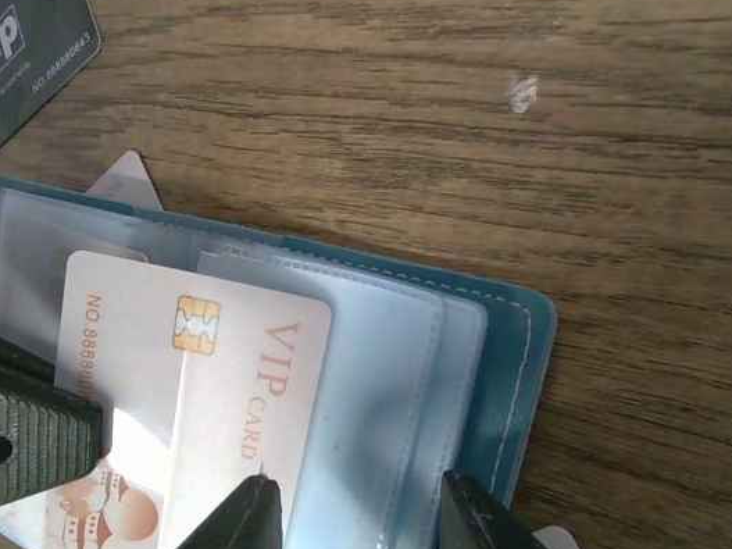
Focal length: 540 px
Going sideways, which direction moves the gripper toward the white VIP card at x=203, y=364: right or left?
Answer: Left.
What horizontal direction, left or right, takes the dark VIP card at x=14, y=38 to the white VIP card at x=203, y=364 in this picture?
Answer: Right.
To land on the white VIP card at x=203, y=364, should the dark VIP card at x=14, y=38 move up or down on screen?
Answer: Down.
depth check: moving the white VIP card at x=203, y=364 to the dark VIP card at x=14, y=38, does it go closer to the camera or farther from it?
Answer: Farther.
